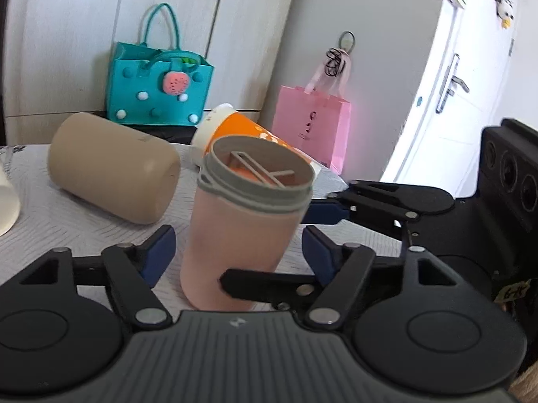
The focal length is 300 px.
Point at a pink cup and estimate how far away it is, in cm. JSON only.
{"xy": [240, 234], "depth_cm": 14.0}
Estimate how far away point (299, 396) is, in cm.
3.5
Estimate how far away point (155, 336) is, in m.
0.049
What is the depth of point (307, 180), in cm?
15.5
